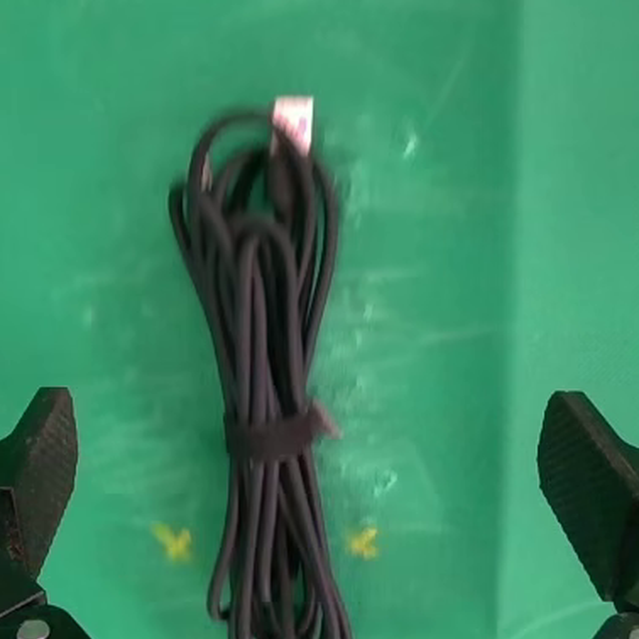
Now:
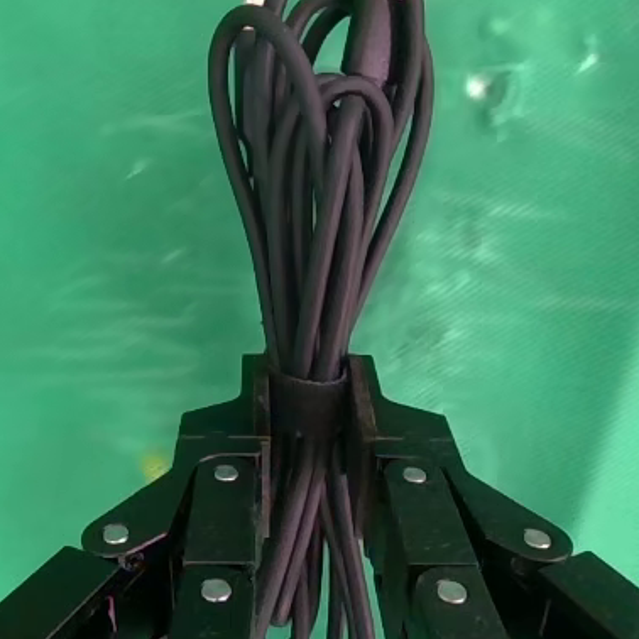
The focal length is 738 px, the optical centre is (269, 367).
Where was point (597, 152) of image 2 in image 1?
[437, 214]
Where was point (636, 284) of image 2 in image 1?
[499, 307]
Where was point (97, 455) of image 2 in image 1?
[113, 536]
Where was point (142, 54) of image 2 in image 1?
[66, 230]
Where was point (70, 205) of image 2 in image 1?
[42, 354]
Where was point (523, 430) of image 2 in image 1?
[441, 440]
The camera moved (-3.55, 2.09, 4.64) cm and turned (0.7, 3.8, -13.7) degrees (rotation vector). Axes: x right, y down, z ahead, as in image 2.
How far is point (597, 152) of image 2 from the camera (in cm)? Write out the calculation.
Match in image 1: (437, 214)
Lens distortion: small
Corrected for the turn = (437, 214) rotated by (-0.7, -3.8, 13.7) degrees = (416, 263)
Parallax in x = 416 - 597 = -181 px
Pixels from centre = 416 - 269 = 147 px
Depth = (focal length * move right - pixels from centre * move ahead) / parallax = (738 * (-3.55) - 147 * 4.64) / (-181) = (-2619.9 - 682.08) / (-181) = -3301.98 / (-181) = 18.2 cm
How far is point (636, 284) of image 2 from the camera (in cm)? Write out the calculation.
Match in image 1: (499, 307)
Lens distortion: small
Corrected for the turn = (499, 307) rotated by (-0.7, -3.8, 13.7) degrees = (453, 366)
Parallax in x = 453 - 636 = -183 px
Pixels from centre = 453 - 269 = 184 px
Depth = (focal length * move right - pixels from centre * move ahead) / parallax = (738 * (-3.55) - 184 * 4.64) / (-183) = (-2619.9 - 853.76) / (-183) = -3473.66 / (-183) = 19.0 cm
